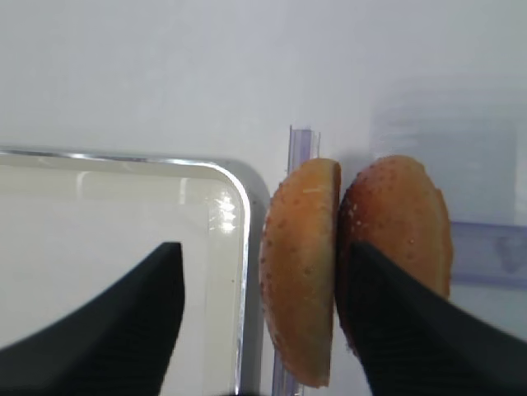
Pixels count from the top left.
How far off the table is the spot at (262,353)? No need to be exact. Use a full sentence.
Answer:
Measured up from the table, the spot at (262,353) is at 0 centimeters.
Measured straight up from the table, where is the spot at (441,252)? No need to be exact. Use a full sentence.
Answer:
The spot at (441,252) is 9 centimeters above the table.
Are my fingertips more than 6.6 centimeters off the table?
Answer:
yes
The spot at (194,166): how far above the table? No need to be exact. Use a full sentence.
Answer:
Measured up from the table, the spot at (194,166) is at 2 centimeters.
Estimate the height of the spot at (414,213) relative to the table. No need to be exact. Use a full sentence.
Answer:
Measured up from the table, the spot at (414,213) is at 9 centimeters.
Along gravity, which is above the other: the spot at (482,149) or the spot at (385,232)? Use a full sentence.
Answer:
The one that's higher is the spot at (385,232).
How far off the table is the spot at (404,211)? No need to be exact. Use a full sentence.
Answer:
Measured up from the table, the spot at (404,211) is at 9 centimeters.
